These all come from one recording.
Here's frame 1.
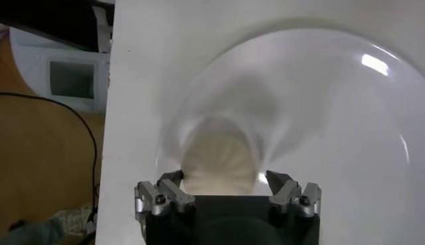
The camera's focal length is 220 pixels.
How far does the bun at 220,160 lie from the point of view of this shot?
It's about 229 mm away.
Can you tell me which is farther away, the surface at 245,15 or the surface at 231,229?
My answer is the surface at 245,15.
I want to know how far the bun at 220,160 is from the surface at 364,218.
About 178 mm, straight-line.
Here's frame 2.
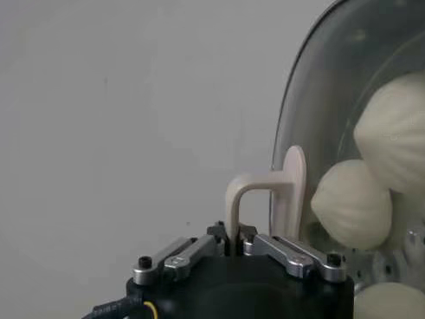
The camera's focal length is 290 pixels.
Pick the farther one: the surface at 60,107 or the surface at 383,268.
My answer is the surface at 60,107.
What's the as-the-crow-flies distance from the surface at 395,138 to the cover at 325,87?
Somewhere around 112 mm.
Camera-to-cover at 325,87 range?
About 265 mm.
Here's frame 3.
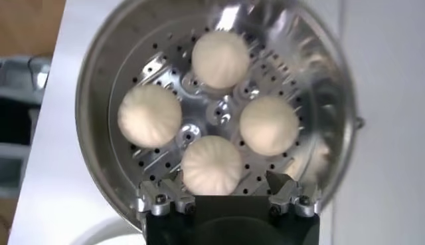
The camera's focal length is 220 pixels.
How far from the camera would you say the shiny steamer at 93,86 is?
Around 226 mm.
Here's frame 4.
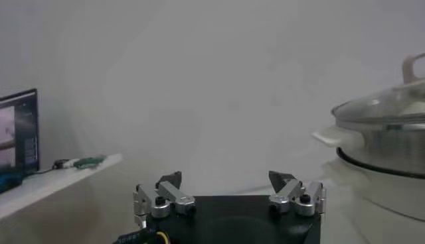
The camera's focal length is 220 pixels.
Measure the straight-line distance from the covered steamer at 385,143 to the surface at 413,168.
It comes to 37 mm.
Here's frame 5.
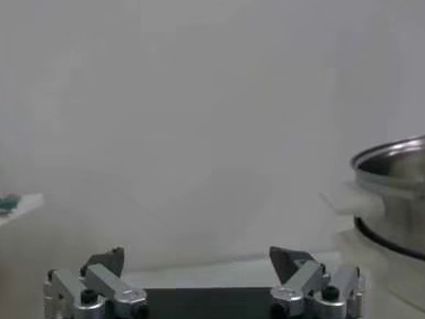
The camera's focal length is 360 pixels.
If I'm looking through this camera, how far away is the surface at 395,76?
Maybe 662 mm.
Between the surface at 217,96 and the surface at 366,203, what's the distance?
Looks like 385 mm.
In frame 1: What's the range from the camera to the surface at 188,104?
Roughly 235 mm from the viewpoint.
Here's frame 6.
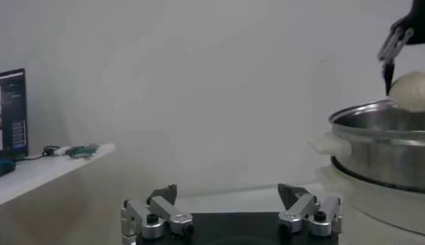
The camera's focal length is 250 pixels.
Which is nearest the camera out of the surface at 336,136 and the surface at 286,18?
The surface at 336,136 is closer to the camera.
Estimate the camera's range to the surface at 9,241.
The camera is 924 mm from the surface at 9,241.
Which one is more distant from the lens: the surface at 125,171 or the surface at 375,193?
The surface at 125,171 is further away.
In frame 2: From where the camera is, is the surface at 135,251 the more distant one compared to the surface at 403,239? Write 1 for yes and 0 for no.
1
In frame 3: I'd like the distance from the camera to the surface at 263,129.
I'd estimate 263 mm.
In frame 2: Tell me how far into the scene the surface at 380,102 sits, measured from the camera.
Close to 181 mm.
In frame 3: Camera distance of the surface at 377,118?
Depth: 489 mm.
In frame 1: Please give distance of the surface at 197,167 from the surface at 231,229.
I'd say 107 mm.
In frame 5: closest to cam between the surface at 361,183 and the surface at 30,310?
Pretty sure it's the surface at 361,183.
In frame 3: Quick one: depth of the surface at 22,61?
It's 926 mm away.
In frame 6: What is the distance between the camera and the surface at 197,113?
About 725 mm from the camera.
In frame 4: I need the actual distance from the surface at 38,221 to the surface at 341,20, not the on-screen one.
approx 1198 mm
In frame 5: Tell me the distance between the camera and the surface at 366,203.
I'd say 373 mm.
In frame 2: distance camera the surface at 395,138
Somewhere near 167 mm.
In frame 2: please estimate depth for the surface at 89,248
Somewhere near 475 mm.
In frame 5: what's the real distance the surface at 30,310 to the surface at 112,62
Looks like 607 mm.
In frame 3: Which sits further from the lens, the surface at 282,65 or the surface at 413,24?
I'd go with the surface at 413,24.
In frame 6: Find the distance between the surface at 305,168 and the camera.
Depth: 702 mm.
